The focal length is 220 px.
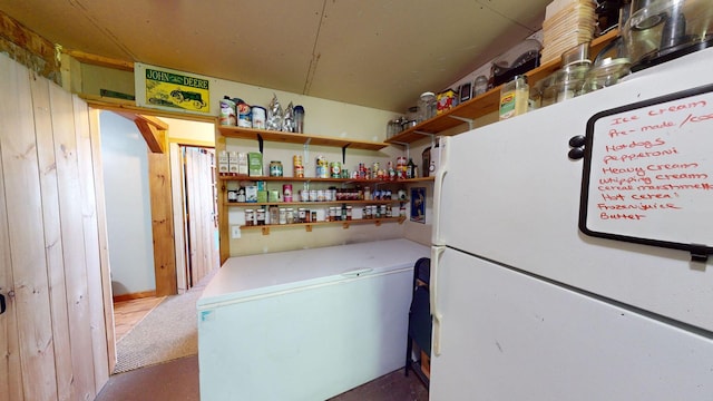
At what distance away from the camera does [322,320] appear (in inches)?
51.9

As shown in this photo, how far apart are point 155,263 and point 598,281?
3.64 m

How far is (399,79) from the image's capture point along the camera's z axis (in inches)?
65.2

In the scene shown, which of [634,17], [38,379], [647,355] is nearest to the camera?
[647,355]

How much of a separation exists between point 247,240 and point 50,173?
1.06m

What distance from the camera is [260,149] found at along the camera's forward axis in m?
1.79

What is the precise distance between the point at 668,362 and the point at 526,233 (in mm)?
314

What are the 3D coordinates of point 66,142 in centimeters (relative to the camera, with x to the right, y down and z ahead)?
(-165, -33, 123)

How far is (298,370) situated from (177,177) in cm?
263

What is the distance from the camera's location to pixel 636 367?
44 cm

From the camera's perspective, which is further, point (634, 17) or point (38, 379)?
point (38, 379)

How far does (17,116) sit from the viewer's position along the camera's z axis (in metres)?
0.94

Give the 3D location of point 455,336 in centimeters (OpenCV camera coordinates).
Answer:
(39, 54, 86)

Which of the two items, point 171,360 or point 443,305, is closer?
point 443,305

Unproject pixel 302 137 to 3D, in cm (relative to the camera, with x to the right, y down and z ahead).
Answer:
(-43, -51, 174)

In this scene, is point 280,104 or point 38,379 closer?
point 38,379

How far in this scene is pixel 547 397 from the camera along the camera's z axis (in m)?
0.57

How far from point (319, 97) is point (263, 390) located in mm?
2121

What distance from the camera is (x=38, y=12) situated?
1036 mm

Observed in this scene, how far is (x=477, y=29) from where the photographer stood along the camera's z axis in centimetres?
117

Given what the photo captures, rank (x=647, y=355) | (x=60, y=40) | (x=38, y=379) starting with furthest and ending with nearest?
(x=60, y=40) → (x=38, y=379) → (x=647, y=355)

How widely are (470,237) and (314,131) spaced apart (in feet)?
5.24

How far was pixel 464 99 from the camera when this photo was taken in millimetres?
1428
